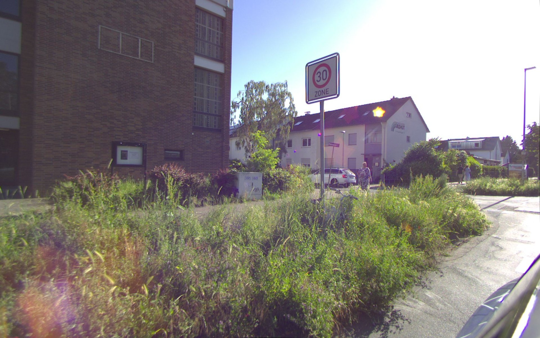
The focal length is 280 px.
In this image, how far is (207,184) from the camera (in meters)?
10.3

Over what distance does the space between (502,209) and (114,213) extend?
13045 mm

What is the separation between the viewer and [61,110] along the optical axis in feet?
33.8

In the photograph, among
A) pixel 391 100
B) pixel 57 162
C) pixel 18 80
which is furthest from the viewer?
pixel 391 100

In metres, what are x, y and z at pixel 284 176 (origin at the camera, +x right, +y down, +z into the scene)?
(0.79, 0.45, 12.31)

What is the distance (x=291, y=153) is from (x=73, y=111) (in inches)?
1253

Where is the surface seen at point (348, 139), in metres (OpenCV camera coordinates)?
(9.68, -2.93, 32.86)

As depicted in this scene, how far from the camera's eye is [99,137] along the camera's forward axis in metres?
11.1

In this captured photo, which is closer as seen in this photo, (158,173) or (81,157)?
(158,173)

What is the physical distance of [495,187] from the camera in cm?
1692

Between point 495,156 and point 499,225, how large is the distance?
80419 mm

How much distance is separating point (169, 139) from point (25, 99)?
5.60 metres

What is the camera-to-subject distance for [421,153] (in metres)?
24.4

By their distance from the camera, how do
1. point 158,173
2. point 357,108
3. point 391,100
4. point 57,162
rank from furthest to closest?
point 357,108 → point 391,100 → point 57,162 → point 158,173

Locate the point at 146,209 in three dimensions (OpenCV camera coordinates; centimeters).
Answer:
(-354, 123, 825)

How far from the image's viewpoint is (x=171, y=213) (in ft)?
25.4

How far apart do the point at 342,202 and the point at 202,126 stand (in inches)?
426

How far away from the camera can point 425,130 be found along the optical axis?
34.7 metres

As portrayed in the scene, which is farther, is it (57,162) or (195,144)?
(195,144)

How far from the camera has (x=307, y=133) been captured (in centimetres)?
3805

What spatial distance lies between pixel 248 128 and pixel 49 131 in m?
25.1

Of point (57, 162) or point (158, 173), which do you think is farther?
point (57, 162)

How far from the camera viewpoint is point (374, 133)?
104ft
